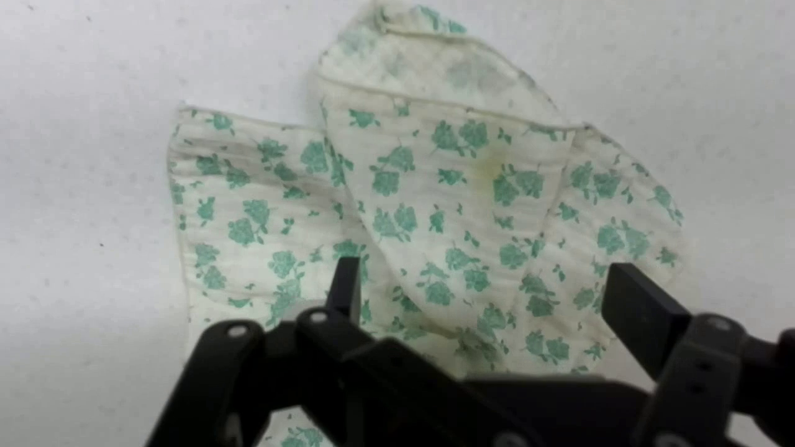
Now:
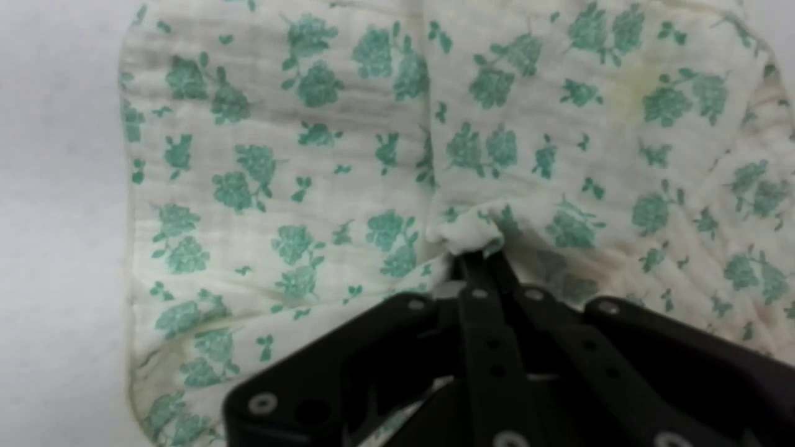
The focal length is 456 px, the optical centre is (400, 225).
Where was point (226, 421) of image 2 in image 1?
on the gripper
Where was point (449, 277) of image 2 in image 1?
moved
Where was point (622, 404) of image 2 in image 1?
on the gripper
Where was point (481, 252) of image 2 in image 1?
moved
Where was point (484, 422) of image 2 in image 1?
on the gripper
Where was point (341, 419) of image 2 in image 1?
on the gripper
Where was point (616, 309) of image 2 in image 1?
on the gripper
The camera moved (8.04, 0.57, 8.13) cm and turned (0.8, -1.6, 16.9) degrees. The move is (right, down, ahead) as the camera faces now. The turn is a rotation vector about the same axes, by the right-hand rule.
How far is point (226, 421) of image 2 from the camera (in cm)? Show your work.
Same point in image 1: it moves with the camera, so can't triangulate
Depth ≈ 7.9 cm
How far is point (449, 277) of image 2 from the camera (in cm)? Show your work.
Same point in image 1: it moved, so can't triangulate
Depth ≈ 15.7 cm
